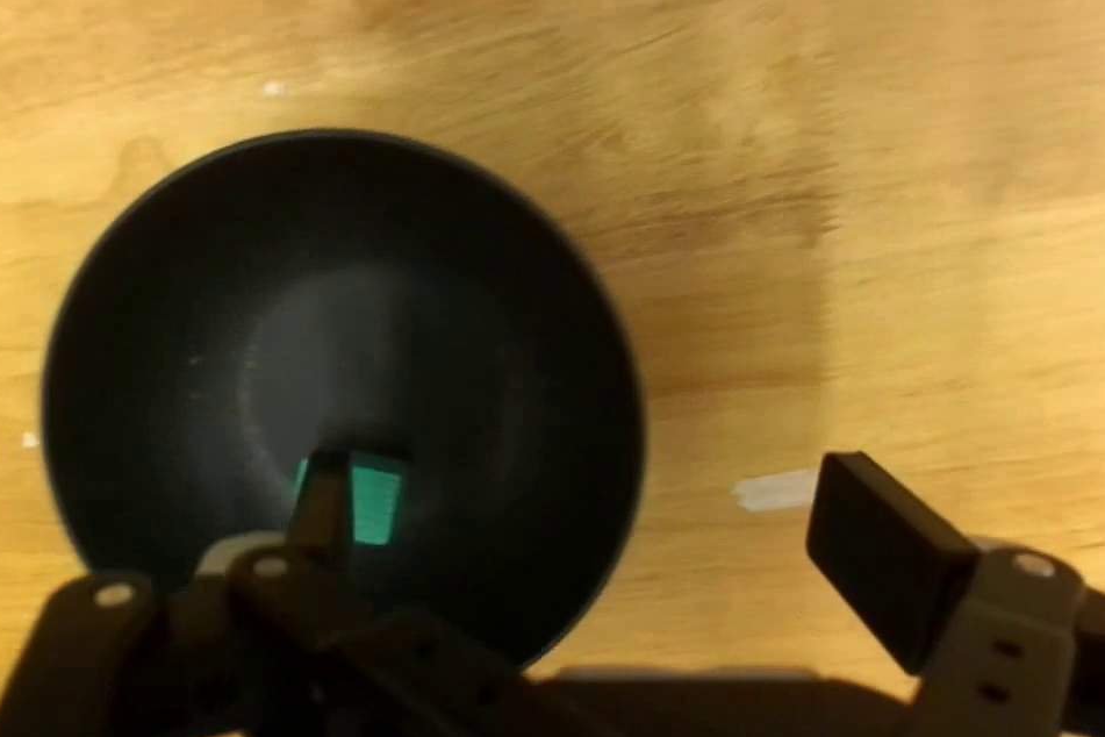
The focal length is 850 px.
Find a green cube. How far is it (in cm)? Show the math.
Location: (375, 506)
Endpoints: (376, 456), (376, 545)
Size in the image = 545 - 456 = 89 px
Actual size ≈ 3.0 cm
Depth = focal length × actual size / size in the image = 850 × 3.0 / 89 = 28.7 cm
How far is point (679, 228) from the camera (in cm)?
27.1
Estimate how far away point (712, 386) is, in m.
0.281
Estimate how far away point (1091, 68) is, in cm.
24.8
